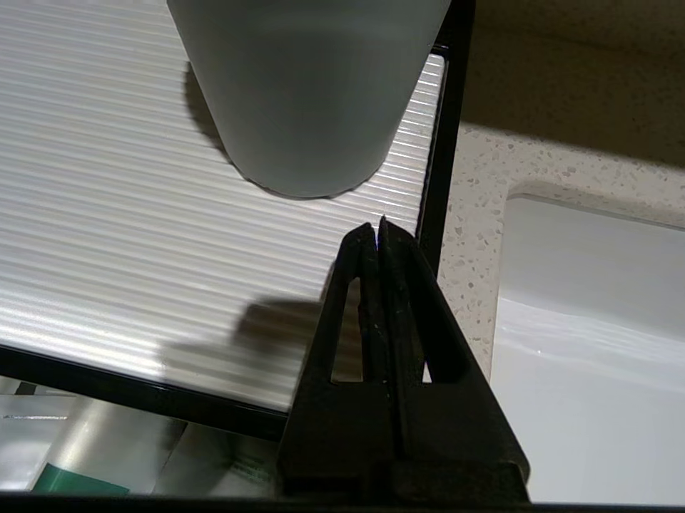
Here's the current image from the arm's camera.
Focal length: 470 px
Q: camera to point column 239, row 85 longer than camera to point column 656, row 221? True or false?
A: False.
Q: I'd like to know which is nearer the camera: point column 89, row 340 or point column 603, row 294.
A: point column 89, row 340
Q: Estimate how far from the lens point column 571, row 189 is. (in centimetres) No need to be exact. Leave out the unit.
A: 25
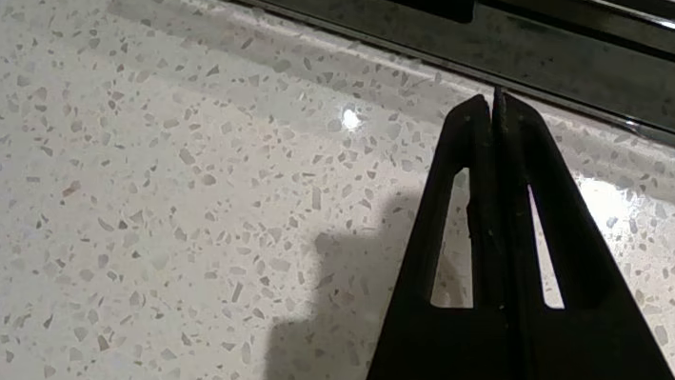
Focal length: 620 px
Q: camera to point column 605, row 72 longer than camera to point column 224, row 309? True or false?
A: False.
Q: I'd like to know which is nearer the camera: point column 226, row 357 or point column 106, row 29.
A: point column 226, row 357
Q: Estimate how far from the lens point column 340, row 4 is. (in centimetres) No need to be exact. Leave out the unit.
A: 19
